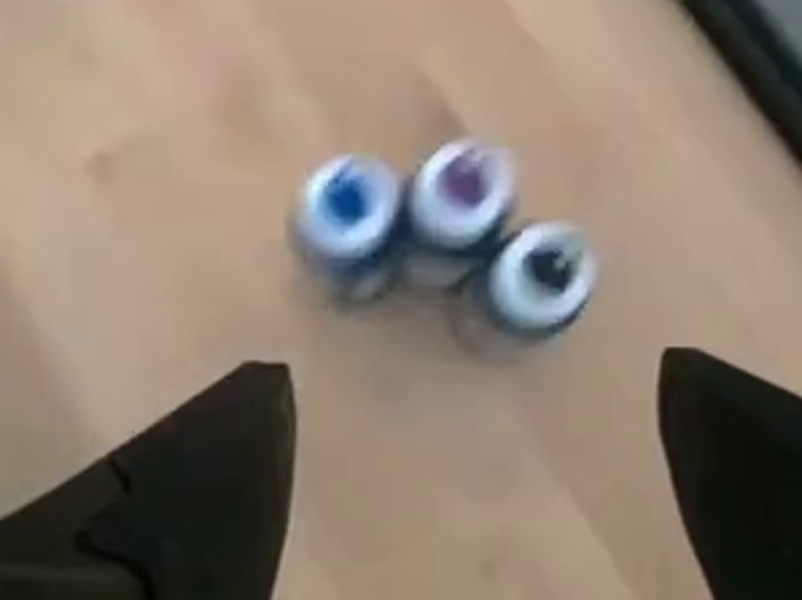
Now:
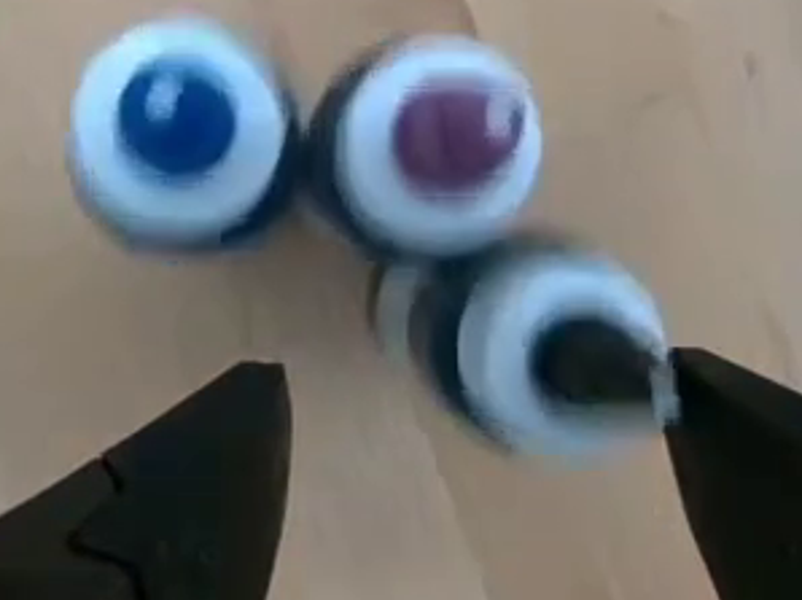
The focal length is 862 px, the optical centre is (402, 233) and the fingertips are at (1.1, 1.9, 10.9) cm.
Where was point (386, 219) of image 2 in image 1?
[444, 227]
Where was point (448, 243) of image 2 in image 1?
[475, 232]
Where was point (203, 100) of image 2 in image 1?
[357, 187]
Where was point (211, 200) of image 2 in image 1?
[366, 235]
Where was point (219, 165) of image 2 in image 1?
[367, 217]
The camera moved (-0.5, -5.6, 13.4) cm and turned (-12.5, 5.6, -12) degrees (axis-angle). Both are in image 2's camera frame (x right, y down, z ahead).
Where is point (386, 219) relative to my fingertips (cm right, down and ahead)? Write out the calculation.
Same point in image 1: (444, 227)
Lens distortion: small
Corrected for the turn = (444, 227) rotated by (12.5, -5.6, 12) degrees = (380, 37)
Disparity in y = 37 - 219 = -182 px
Pixels from centre = 37 - 233 = -196 px
Depth = (focal length * move down - pixels from centre * move ahead) / disparity = (862 * (-5.6) - (-196) * 13.4) / (-182) = (-4827.2 - (-2626.4)) / (-182) = -2200.8 / (-182) = 12.1 cm
Right of the camera = (x - centre x) * depth / focal length = (386 - 402) * 12.1 / 862 = -0.2 cm
Down from the camera = (y - centre y) * depth / focal length = (219 - 233) * 12.1 / 862 = -0.2 cm
From the fingertips = (right, down, depth) - fingertips = (-0.2, -0.2, 12.1) - (1.1, 1.9, 10.9) = (-1.3, -2.1, 1.2) cm
Would the fingertips close on that exact spot? no
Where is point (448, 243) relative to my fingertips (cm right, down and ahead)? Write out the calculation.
Same point in image 1: (475, 232)
Lens distortion: small
Corrected for the turn = (475, 232) rotated by (12.5, -5.6, 12) degrees = (410, 49)
Disparity in y = 49 - 243 = -194 px
Pixels from centre = 49 - 233 = -184 px
Depth = (focal length * move down - pixels from centre * move ahead) / disparity = (862 * (-5.6) - (-184) * 13.4) / (-194) = (-4827.2 - (-2465.6)) / (-194) = -2361.6 / (-194) = 12.2 cm
Right of the camera = (x - centre x) * depth / focal length = (448 - 402) * 12.2 / 862 = 0.7 cm
Down from the camera = (y - centre y) * depth / focal length = (243 - 233) * 12.2 / 862 = 0.1 cm
From the fingertips = (right, down, depth) - fingertips = (0.7, 0.1, 12.2) - (1.1, 1.9, 10.9) = (-0.4, -1.8, 1.3) cm
Would the fingertips close on that exact spot? no
